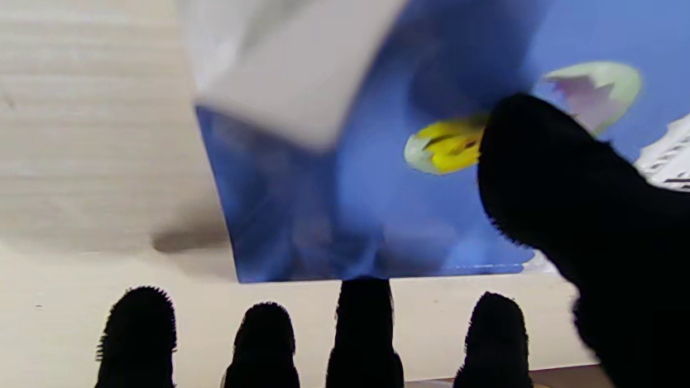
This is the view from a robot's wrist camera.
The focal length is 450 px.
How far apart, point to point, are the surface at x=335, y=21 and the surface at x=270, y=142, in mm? 42 mm
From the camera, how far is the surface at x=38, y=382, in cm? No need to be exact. 31 cm
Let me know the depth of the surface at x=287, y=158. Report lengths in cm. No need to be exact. 12 cm
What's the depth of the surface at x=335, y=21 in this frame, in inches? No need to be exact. 3 in
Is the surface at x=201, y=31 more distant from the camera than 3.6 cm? yes
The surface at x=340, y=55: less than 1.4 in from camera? no
